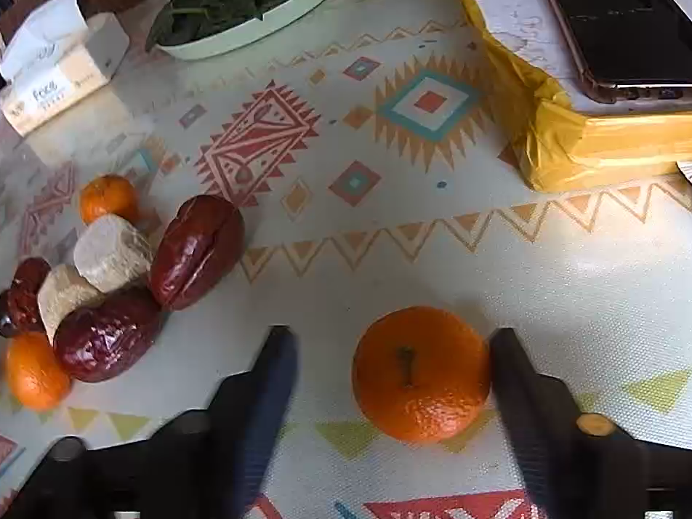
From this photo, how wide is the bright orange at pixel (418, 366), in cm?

3.4 cm or so.

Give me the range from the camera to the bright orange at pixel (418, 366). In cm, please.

9.8 cm, roughly.

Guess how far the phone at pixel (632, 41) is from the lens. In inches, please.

It's roughly 7.1 in from the lens.

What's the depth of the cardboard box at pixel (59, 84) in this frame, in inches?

13.0 in from the camera.

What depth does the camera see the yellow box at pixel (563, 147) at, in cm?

Roughly 12.8 cm from the viewpoint.

